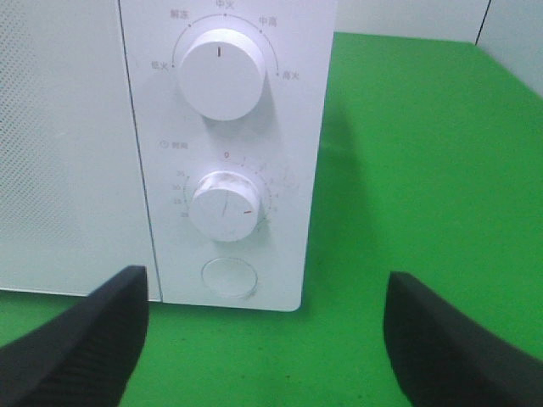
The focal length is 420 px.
nearer item, the round button vs the timer dial = timer dial
